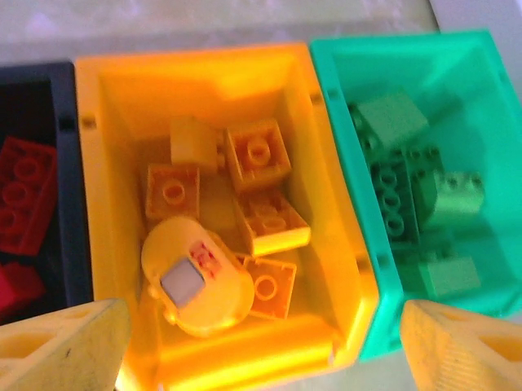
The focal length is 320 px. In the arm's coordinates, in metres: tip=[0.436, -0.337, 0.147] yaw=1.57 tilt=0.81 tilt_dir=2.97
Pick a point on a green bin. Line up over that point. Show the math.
Green bin: pixel (465, 58)
Spot straight below the gripper: (241, 292)
Offset right in the image ~ 0.139 m
Offset up in the image ~ 0.147 m
Image right, in the arm's axes = (cos(yaw), sin(yaw)) = (cos(1.57), sin(1.57)) = (0.001, 1.000)
Image up, in the arm's axes = (-sin(yaw), cos(yaw)) = (-1.000, 0.001)
Move = offset right * image right + offset up * image up = 0.139 * (0.001, 1.000) + 0.147 * (-1.000, 0.001) = (-0.147, 0.139) m
New position = tip + move = (0.436, -0.337) + (-0.147, 0.139) = (0.289, -0.198) m
Length of the move = sqrt((-0.147)**2 + 0.139**2) = 0.202 m
Lined up before moving (within 0.02 m)? 0.202 >= 0.02, so no
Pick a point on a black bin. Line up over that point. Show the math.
Black bin: pixel (45, 78)
Spot straight below the gripper: (241, 292)
Offset right in the image ~ -0.098 m
Offset up in the image ~ 0.094 m
Image right, in the arm's axes = (cos(yaw), sin(yaw)) = (cos(1.57), sin(1.57)) = (0.001, 1.000)
Image up, in the arm's axes = (-sin(yaw), cos(yaw)) = (-1.000, 0.001)
Move = offset right * image right + offset up * image up = -0.098 * (0.001, 1.000) + 0.094 * (-1.000, 0.001) = (-0.094, -0.098) m
New position = tip + move = (0.436, -0.337) + (-0.094, -0.098) = (0.342, -0.435) m
Length of the move = sqrt((-0.094)**2 + (-0.098)**2) = 0.136 m
Lined up before moving (within 0.02 m)? 0.136 >= 0.02, so no
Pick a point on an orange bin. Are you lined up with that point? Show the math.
Orange bin: pixel (102, 105)
Spot straight below the gripper: (241, 292)
Offset right in the image ~ -0.072 m
Offset up in the image ~ 0.085 m
Image right, in the arm's axes = (cos(yaw), sin(yaw)) = (cos(1.57), sin(1.57)) = (0.001, 1.000)
Image up, in the arm's axes = (-sin(yaw), cos(yaw)) = (-1.000, 0.001)
Move = offset right * image right + offset up * image up = -0.072 * (0.001, 1.000) + 0.085 * (-1.000, 0.001) = (-0.085, -0.072) m
New position = tip + move = (0.436, -0.337) + (-0.085, -0.072) = (0.351, -0.409) m
Length of the move = sqrt((-0.085)**2 + (-0.072)**2) = 0.111 m
Lined up (within 0.02 m)? 0.111 >= 0.02, so no
